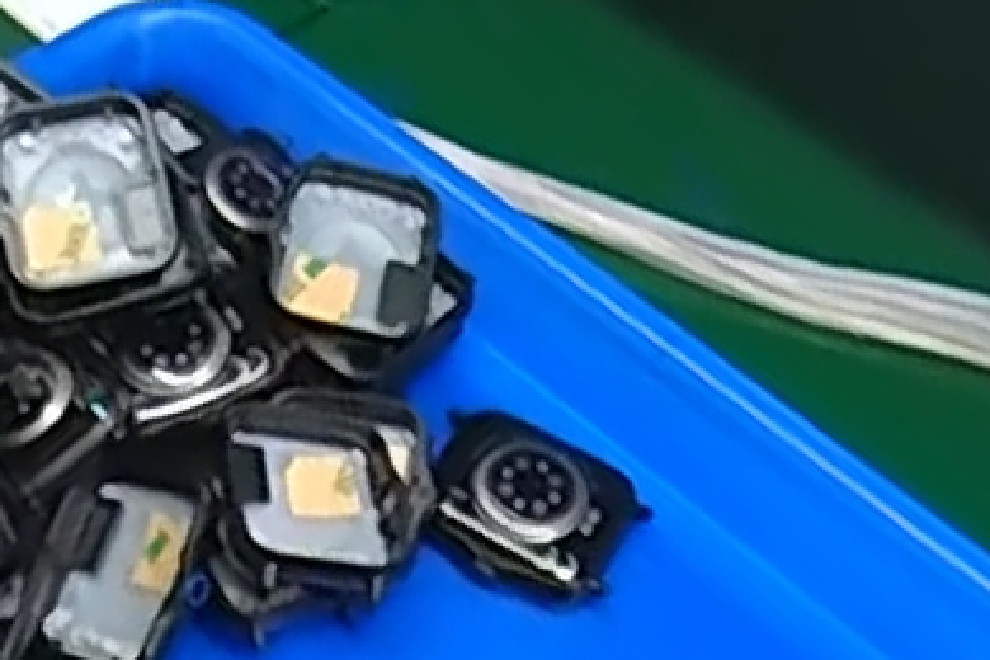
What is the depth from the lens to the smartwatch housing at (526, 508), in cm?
36.9
